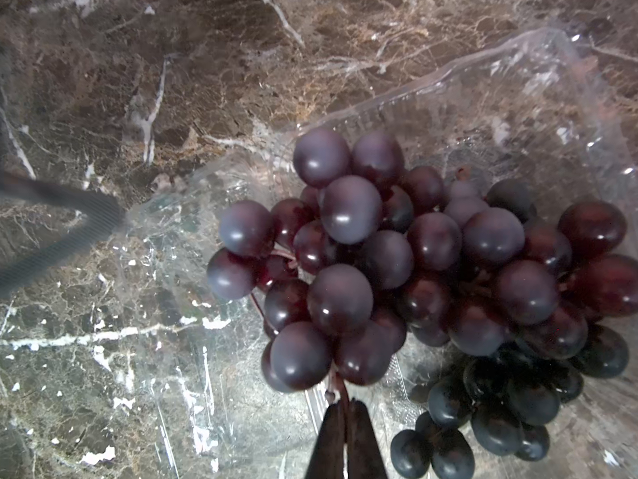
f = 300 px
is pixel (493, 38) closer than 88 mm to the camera no
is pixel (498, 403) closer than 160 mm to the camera yes
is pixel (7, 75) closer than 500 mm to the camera yes
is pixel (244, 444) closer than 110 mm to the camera no
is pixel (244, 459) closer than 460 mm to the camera yes
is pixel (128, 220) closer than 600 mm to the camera yes
